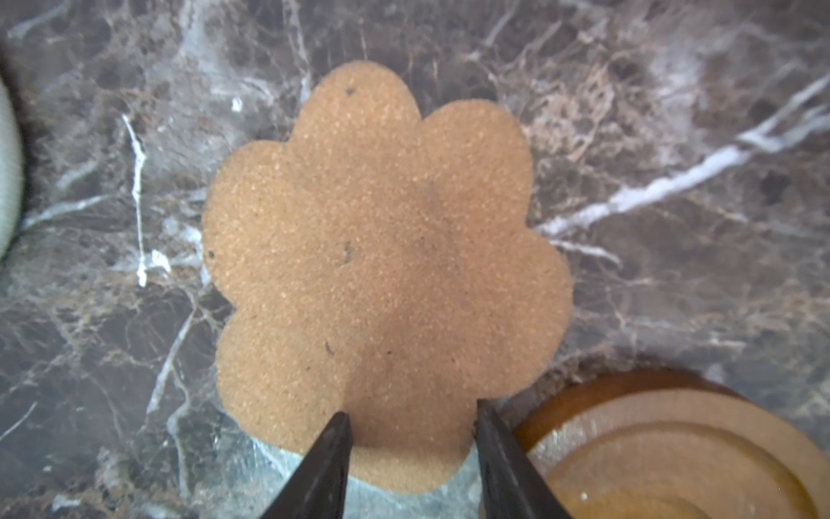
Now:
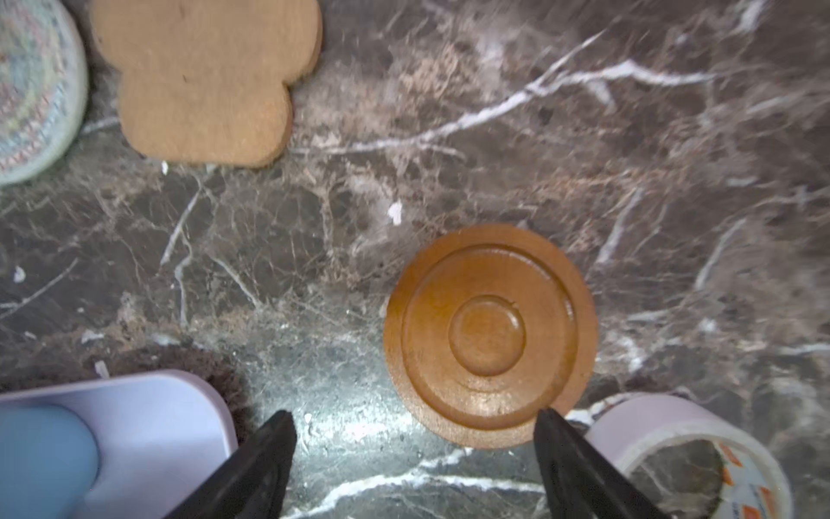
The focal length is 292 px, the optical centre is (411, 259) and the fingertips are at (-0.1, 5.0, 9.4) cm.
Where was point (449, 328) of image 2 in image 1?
out of view
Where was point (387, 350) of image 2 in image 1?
out of view
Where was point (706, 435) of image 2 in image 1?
out of view
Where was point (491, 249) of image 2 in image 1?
[676, 430]
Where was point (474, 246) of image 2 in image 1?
[649, 423]
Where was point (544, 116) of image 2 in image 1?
[772, 190]
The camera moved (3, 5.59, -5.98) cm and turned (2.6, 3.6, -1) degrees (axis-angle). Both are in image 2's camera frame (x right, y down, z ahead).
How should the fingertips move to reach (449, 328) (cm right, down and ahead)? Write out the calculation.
Same point in image 1: out of view, so can't triangulate
Depth by eye ~ 15.4 cm
Right of the camera ~ 2.0 cm
Down from the camera ~ 3.4 cm
From the fingertips = (right, down, depth) - fingertips = (2.0, 3.4, 15.4) - (-0.1, 5.0, 9.4) = (2.1, -1.6, 6.0) cm
Between the fingers? no
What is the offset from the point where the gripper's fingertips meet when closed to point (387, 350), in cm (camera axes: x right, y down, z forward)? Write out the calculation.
Same point in image 1: out of view, so can't triangulate
Depth by eye ~ 15.5 cm
Right of the camera ~ -1.3 cm
Down from the camera ~ 4.5 cm
From the fingertips = (right, down, depth) - fingertips = (-1.3, 4.5, 15.5) - (-0.1, 5.0, 9.4) = (-1.2, -0.5, 6.1) cm
Between the fingers? no
